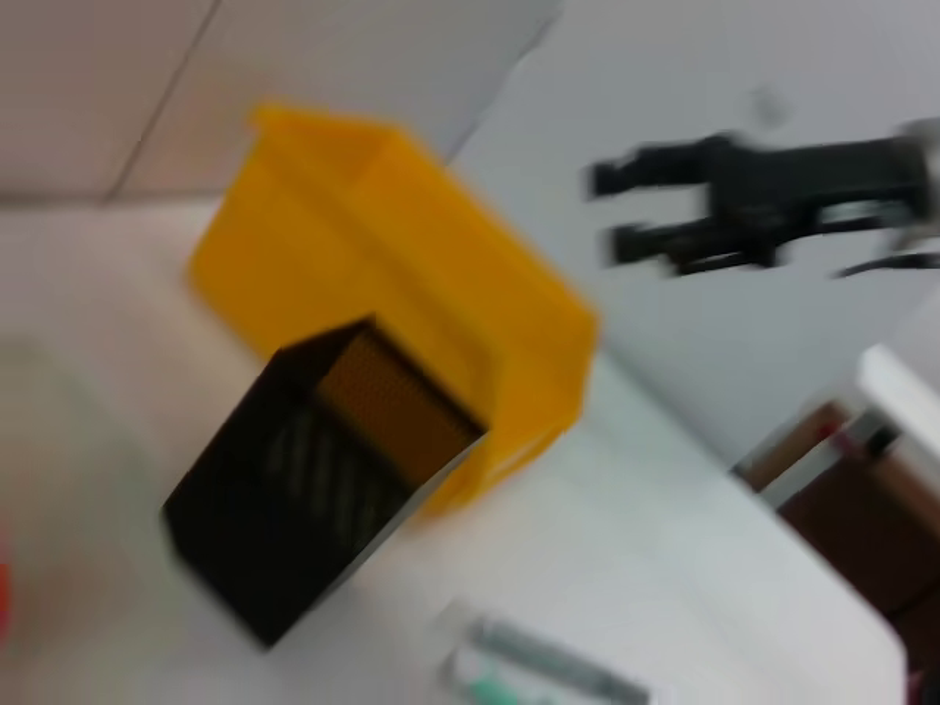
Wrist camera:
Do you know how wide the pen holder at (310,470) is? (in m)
0.073 m.
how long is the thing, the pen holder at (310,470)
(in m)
0.121 m.
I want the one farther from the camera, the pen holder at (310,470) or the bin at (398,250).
The bin.
